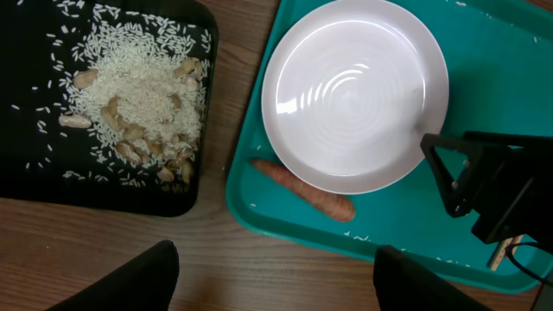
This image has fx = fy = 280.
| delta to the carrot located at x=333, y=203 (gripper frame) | right 2.3 inches / down 3.8 inches / forward 6.5 inches |
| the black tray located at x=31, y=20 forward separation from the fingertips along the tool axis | 7.9 inches |
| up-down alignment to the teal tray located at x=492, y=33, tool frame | up 2.4 inches |
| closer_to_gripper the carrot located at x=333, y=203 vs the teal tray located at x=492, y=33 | the carrot |
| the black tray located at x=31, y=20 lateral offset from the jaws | left 8.5 inches |
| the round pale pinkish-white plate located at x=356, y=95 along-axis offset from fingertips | 8.4 inches |
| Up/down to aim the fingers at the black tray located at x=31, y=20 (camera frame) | up |
